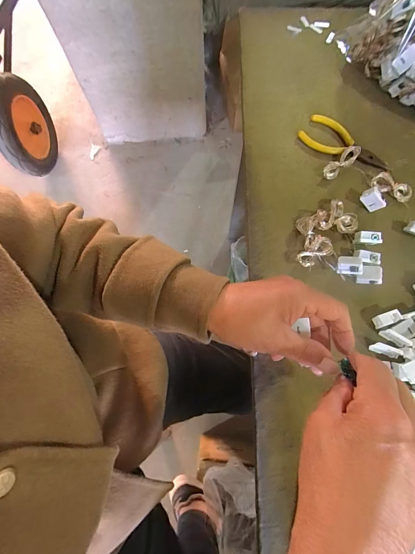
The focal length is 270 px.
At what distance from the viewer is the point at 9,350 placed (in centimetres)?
16.7

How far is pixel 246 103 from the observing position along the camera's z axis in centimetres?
38.3

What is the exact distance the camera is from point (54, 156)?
117.7 cm

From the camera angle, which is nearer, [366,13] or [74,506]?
[74,506]

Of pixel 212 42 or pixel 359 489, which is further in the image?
pixel 212 42

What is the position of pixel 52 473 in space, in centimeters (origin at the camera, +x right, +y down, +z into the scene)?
(-10.4, 13.2, 18.3)

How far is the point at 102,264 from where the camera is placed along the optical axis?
255mm

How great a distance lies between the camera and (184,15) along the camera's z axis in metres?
0.75

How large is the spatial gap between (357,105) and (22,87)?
1.14 m

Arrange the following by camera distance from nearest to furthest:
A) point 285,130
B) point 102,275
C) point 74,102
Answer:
point 102,275 → point 285,130 → point 74,102

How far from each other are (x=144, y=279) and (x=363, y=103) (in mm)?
401

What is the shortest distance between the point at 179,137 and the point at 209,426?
116.6 cm

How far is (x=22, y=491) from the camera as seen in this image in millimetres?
168

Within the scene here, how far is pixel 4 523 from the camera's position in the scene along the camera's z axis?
0.506 feet

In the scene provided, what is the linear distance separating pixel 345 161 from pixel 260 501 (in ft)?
1.32

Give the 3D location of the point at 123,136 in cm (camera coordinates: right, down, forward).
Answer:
(-36.3, -60.2, 116.6)

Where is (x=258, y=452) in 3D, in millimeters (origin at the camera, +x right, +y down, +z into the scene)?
(53, 180, 279)

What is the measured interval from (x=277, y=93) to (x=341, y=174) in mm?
159

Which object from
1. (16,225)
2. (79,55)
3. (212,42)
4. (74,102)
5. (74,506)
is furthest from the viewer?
(74,102)

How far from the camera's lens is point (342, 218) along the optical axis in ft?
1.10

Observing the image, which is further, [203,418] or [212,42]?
[212,42]

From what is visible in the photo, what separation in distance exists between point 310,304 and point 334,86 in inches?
14.03

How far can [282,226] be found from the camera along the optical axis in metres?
0.34
